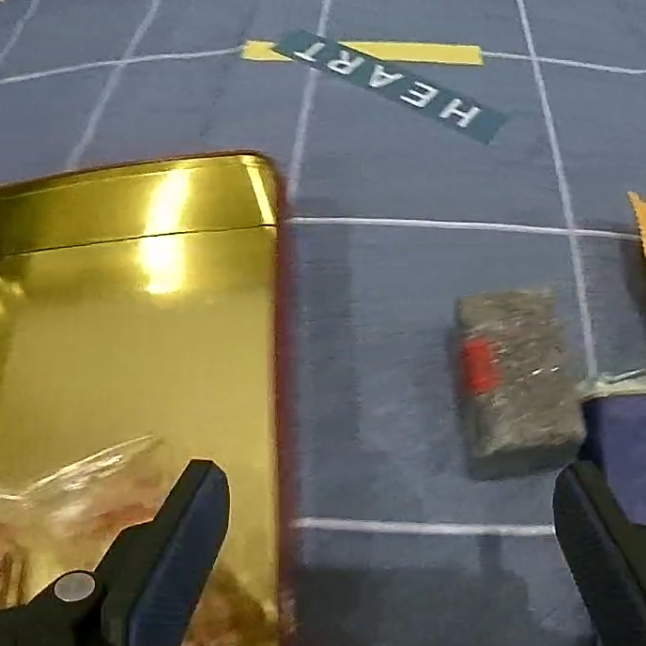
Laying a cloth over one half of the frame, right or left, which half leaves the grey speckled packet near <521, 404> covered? right
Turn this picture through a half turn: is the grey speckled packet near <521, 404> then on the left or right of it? left
